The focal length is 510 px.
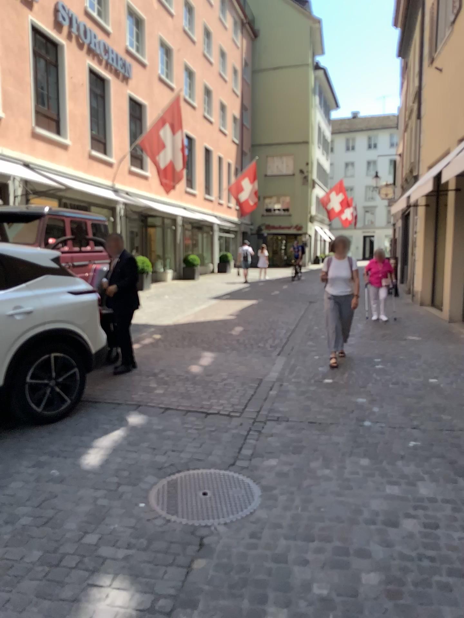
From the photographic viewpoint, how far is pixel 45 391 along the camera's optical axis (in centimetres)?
443

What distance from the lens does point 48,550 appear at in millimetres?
2584

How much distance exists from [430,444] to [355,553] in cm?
167

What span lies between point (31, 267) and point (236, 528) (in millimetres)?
3025

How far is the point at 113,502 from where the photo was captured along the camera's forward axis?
3.08m

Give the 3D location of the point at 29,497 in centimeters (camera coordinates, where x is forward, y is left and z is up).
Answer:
(312, 126, -117)

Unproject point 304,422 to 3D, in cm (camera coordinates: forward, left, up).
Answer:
(451, -64, -103)

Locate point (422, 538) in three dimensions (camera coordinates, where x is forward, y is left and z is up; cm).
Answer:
(268, -100, -122)

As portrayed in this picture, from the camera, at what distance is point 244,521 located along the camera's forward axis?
9.54 ft

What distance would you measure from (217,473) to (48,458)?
4.08 feet

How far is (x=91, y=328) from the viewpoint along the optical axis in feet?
16.1

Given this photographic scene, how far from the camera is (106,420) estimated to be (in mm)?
4465

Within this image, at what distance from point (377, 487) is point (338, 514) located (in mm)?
447

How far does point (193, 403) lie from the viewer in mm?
4957

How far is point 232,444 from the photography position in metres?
4.04

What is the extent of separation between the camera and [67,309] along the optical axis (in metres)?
4.53

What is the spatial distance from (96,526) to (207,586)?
79 cm
